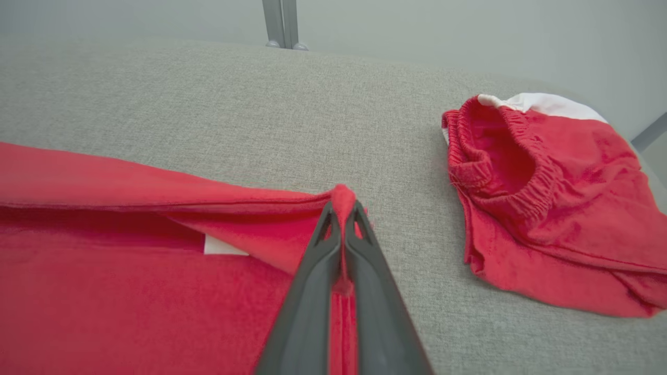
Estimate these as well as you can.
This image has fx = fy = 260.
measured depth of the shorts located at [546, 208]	146 mm
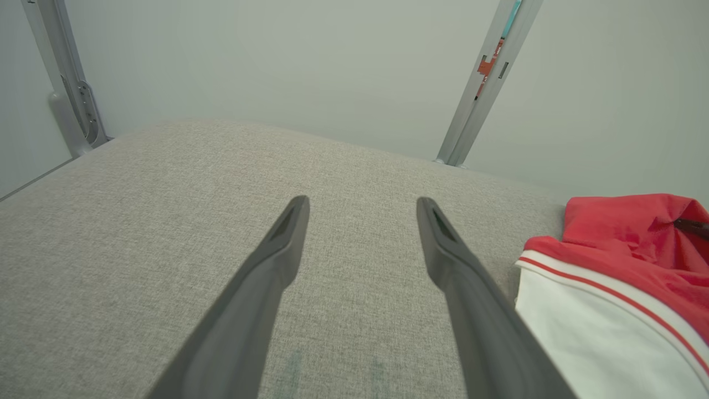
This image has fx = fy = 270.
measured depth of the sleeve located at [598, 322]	154 mm
